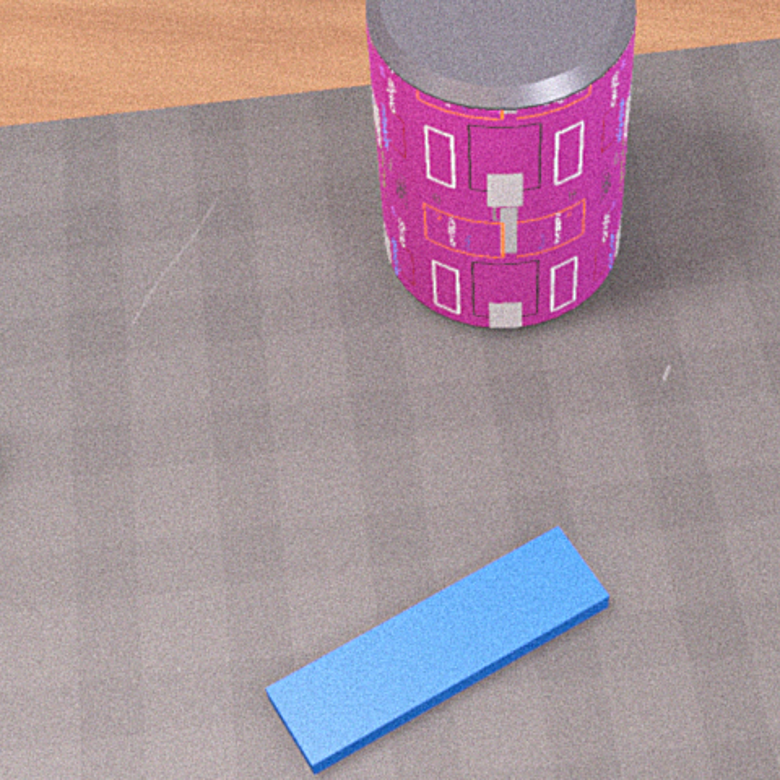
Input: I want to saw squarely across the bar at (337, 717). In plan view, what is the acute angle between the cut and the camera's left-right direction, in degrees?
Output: ~64°
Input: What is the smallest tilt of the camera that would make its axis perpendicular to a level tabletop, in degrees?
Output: ~33°
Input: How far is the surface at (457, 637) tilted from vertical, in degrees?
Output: ~90°
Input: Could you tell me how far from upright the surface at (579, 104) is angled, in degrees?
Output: ~0°
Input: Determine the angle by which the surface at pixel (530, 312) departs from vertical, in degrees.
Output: ~0°
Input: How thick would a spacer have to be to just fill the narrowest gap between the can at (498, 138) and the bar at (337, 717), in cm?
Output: ~7.2 cm
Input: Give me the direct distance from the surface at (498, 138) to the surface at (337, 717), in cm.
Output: ~16.2 cm
